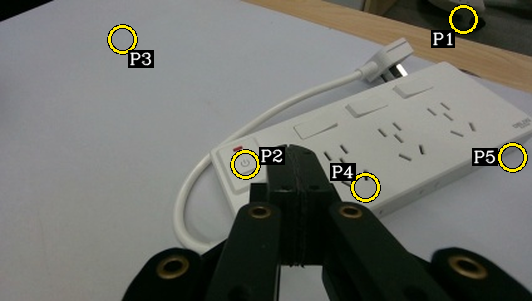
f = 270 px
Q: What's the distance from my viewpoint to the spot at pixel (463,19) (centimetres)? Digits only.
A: 139
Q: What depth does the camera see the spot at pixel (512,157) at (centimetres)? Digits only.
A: 20
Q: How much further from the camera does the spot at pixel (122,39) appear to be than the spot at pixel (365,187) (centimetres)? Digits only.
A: 18
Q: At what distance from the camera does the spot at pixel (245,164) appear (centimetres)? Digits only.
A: 18
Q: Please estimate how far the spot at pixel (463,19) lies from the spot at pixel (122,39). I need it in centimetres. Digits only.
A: 169
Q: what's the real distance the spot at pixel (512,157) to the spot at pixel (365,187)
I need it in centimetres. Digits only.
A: 13
